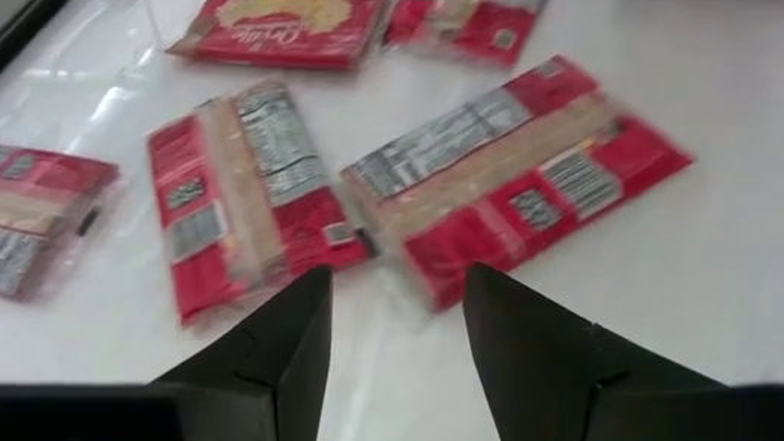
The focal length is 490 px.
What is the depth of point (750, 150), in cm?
25.9
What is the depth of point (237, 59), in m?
0.368
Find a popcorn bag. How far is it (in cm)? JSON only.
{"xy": [254, 219], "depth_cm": 27.3}
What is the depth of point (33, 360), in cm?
26.2
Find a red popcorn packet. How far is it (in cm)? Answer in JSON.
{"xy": [483, 186], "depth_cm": 26.0}
